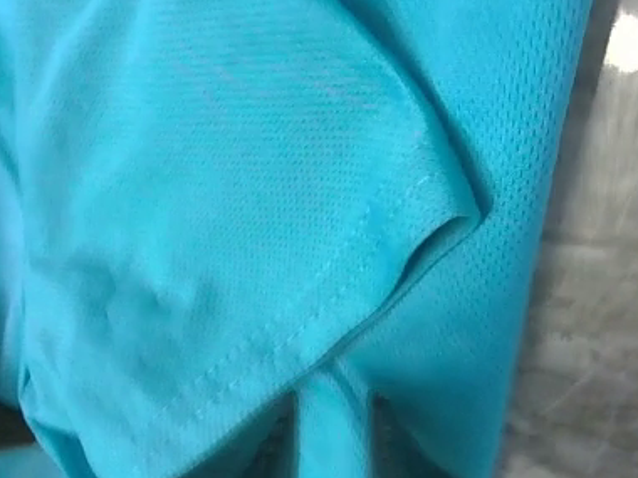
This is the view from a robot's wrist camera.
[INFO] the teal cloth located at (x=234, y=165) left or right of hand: Left.
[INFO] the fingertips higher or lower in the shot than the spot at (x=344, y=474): Higher.
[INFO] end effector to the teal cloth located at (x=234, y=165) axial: 1.6 inches.
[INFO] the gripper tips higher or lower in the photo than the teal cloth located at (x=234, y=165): Lower.
